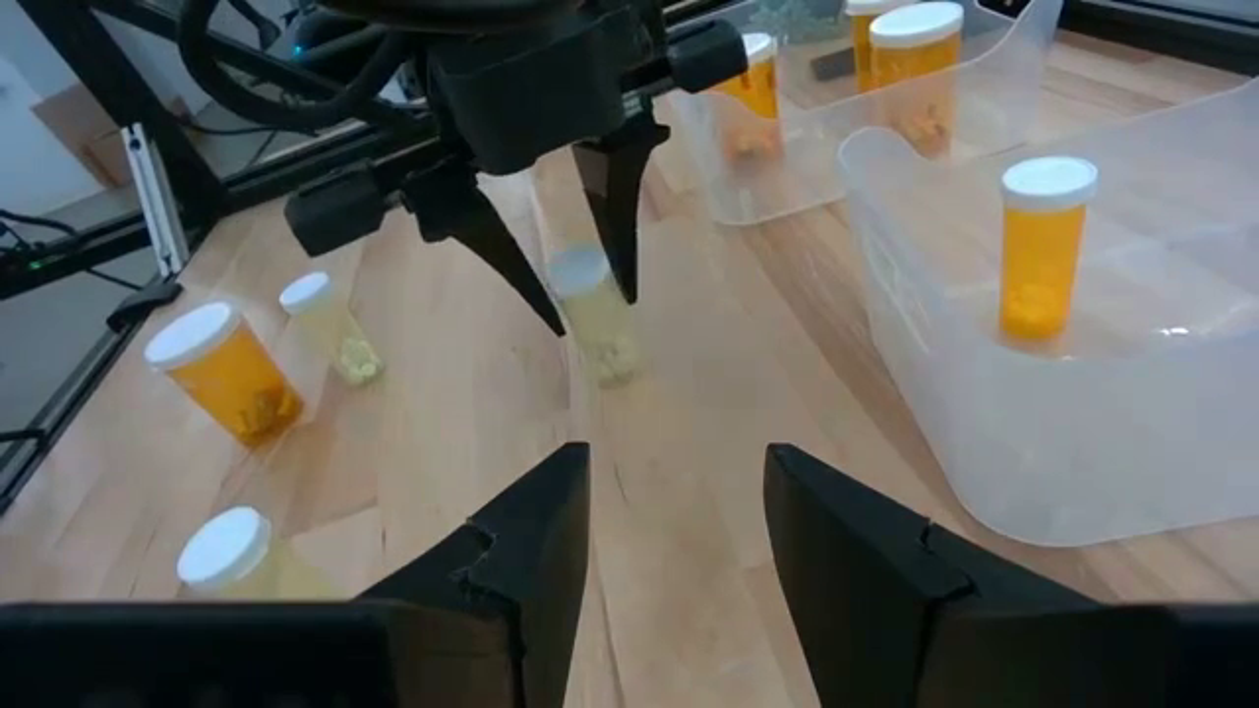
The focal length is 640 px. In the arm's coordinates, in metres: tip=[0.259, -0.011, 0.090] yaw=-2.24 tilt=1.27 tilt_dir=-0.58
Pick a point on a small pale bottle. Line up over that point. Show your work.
Small pale bottle: pixel (591, 313)
Where the gripper would land: below the picture
Gap right in the picture ≈ -0.043 m
Gap up in the picture ≈ 0.146 m
Picture right, in the arm's axes = (cos(yaw), sin(yaw)) = (cos(-2.24), sin(-2.24)) = (-0.620, -0.784)
Picture up, in the arm's axes = (-sin(yaw), cos(yaw)) = (0.784, -0.620)
Move = gap right · picture right + gap up · picture up = -0.043 · (-0.620, -0.784) + 0.146 · (0.784, -0.620) = (0.141, -0.057) m
New position = tip + move = (0.259, -0.011) + (0.141, -0.057) = (0.400, -0.068) m
Length of the move = √(0.141² + (-0.057)²) = 0.152 m
Lined up already (within 0.02 m)? 0.152 ≥ 0.02, so no
